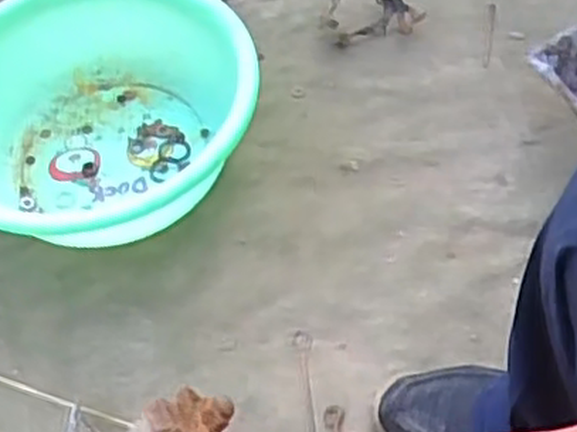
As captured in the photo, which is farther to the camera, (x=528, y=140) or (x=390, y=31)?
(x=390, y=31)

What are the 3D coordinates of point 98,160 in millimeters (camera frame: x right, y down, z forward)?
(-216, -63, 984)

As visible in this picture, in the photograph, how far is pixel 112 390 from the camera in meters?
0.838

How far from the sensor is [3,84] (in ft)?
3.246

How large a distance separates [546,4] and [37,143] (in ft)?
2.052

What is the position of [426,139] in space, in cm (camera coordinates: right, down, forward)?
(15.1, -8.4, 95.4)

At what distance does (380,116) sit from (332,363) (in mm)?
300

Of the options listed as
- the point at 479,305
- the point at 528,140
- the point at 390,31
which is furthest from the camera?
the point at 390,31

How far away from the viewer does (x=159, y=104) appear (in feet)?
3.330

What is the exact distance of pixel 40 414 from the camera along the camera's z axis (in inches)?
32.47

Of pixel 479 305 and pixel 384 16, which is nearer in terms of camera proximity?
pixel 479 305

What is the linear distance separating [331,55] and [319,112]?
3.20 inches

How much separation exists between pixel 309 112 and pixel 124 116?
0.218 metres

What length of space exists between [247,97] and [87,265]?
24.5cm

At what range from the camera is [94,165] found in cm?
98.0

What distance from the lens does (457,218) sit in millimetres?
902

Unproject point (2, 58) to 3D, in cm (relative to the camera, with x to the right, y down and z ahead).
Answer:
(-32.7, -18.0, 98.3)

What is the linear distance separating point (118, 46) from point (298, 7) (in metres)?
0.232

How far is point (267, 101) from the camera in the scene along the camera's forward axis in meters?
1.006

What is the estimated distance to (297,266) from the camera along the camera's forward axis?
885mm

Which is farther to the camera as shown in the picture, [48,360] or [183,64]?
[183,64]

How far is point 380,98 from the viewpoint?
0.986 meters

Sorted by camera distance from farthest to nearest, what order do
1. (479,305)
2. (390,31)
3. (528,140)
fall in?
(390,31), (528,140), (479,305)
